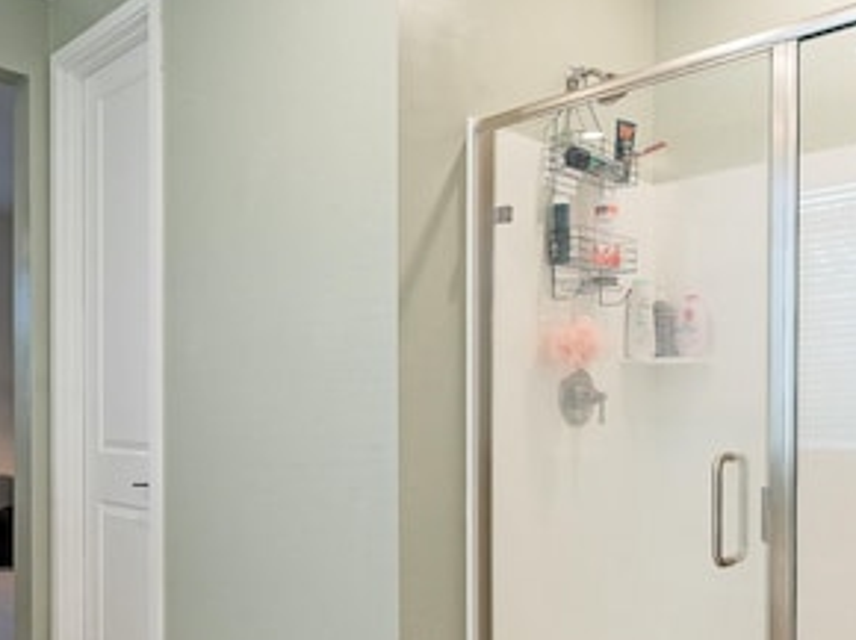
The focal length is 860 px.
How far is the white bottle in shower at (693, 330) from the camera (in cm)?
229.8
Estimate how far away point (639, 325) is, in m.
2.396
